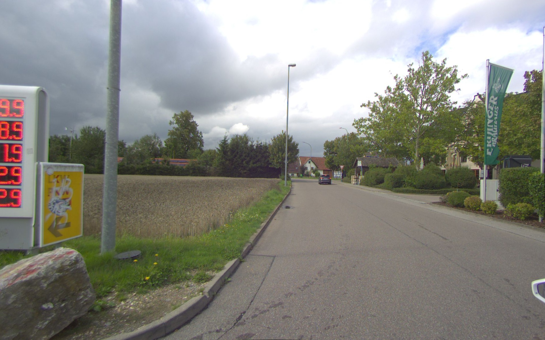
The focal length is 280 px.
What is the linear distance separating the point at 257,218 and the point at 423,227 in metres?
4.83

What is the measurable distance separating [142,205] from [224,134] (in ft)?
163

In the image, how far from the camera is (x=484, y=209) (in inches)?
438

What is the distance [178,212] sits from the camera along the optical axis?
748cm

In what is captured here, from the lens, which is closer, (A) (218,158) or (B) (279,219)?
(B) (279,219)

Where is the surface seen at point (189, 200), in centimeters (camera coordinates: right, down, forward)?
(-325, 105, 1069)

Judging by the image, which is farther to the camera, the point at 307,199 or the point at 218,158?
the point at 218,158

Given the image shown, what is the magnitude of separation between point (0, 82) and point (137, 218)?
12.4 ft

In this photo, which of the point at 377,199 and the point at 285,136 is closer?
the point at 377,199

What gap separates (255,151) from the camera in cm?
5791

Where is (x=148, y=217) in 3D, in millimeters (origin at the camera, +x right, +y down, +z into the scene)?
(-3229, 1121, 7143)

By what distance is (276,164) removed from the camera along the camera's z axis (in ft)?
184

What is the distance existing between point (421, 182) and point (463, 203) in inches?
461

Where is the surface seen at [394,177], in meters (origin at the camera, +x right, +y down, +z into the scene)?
(10.76, 0.47, 25.08)

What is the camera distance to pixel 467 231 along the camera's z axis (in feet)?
25.3

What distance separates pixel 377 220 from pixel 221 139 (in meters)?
50.3

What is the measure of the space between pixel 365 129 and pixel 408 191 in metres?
22.7

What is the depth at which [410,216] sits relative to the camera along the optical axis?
33.2 ft

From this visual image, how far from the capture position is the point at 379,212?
11.3 metres

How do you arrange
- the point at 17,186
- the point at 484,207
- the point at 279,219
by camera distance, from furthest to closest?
1. the point at 484,207
2. the point at 279,219
3. the point at 17,186

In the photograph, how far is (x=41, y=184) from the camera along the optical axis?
3.41 metres

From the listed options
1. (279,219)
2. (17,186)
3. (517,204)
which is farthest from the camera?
(517,204)

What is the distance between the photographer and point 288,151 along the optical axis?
52843mm
